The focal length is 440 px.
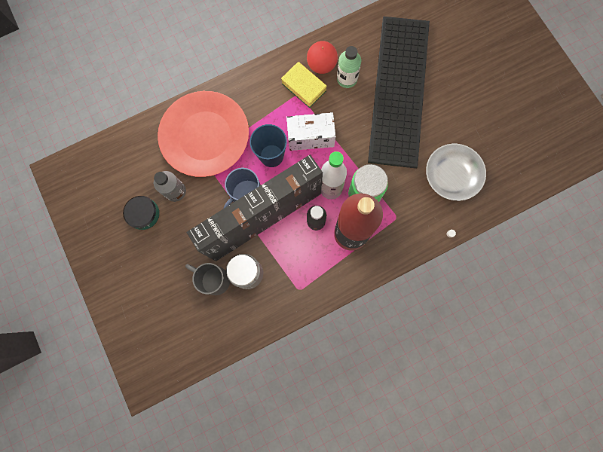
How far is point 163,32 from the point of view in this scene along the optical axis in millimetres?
2224

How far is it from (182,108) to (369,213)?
2.117 feet

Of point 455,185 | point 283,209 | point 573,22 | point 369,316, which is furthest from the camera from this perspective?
point 573,22

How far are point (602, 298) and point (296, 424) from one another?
1441 millimetres

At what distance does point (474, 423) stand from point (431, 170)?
49.43 inches

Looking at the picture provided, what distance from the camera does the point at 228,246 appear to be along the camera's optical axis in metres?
1.067

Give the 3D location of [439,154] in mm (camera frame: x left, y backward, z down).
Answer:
(-359, -1149, -188)

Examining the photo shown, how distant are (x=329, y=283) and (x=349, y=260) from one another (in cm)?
7.8

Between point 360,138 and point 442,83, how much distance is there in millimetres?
278

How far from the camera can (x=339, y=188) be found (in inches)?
42.11

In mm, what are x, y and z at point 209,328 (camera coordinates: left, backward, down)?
(228, -1098, 257)

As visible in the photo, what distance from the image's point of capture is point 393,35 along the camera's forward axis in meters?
1.225

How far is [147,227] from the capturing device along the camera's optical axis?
1.130 meters

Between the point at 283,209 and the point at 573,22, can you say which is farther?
the point at 573,22

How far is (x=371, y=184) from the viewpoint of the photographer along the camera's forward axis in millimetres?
1028

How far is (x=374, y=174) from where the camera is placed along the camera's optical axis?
3.388ft

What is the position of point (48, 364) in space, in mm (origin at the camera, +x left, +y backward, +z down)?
(1104, -1922, 604)

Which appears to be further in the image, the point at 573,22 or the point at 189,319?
the point at 573,22

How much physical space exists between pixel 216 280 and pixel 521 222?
1.512 metres

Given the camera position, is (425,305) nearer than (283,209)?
No

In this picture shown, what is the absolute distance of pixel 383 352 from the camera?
1906 mm

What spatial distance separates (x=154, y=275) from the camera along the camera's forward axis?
3.694 feet

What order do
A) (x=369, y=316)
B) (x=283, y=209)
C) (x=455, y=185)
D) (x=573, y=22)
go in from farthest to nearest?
(x=573, y=22) > (x=369, y=316) > (x=455, y=185) > (x=283, y=209)
